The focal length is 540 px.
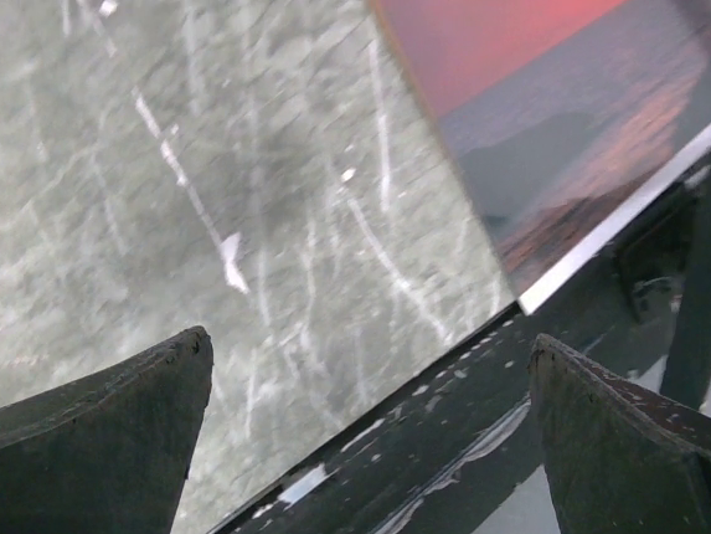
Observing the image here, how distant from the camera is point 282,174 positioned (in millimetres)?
300

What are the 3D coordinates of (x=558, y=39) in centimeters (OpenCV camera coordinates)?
(14.8, -16.5, 38.0)

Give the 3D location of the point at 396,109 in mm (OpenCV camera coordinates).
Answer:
(26, -96, 328)

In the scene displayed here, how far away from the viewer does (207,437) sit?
0.290 metres

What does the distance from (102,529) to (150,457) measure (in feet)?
0.062

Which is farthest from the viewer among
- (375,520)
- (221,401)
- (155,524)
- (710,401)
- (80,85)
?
(710,401)

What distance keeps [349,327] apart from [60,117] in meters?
0.181

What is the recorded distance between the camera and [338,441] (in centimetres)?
32.7

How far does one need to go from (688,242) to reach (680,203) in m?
0.037

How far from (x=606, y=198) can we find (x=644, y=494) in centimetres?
37.8

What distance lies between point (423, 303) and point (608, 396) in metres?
0.252

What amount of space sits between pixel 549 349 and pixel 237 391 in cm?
20.7

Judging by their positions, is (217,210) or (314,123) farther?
(314,123)

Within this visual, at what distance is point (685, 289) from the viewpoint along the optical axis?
0.700 ft

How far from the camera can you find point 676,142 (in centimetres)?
44.7

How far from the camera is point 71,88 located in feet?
0.837

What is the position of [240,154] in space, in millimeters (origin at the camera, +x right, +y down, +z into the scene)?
(-60, -59, 290)

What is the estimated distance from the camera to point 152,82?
270 mm

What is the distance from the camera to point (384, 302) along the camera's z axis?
13.07 inches

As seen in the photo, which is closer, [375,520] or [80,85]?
[80,85]

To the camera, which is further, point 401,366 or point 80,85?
point 401,366

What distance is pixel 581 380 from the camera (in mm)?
105

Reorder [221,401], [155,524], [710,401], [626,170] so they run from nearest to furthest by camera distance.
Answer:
[155,524], [221,401], [626,170], [710,401]
